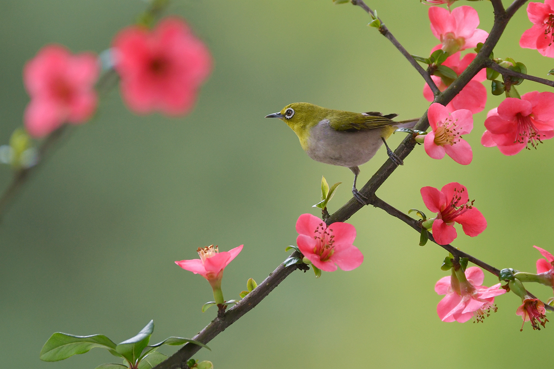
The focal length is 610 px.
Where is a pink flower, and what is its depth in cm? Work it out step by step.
Pixel: (160, 66)
Endpoints: (130, 26), (191, 107)
Apparent span = √((191 − 130)² + (107 − 26)²) = 101 px
Real span ≈ 4.2 cm
Depth = focal length × real span / apparent span = 610 × 4.2 / 101 = 25.4 cm
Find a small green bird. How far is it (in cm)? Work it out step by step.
Pixel: (341, 135)
Endpoints: (265, 116), (400, 159)
Apparent span = √((400 − 265)² + (159 − 116)²) = 142 px
Real span ≈ 8.9 cm
Depth = focal length × real span / apparent span = 610 × 8.9 / 142 = 38.2 cm
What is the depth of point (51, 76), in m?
0.25
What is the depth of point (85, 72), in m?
0.24
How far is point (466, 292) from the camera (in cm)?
29.6
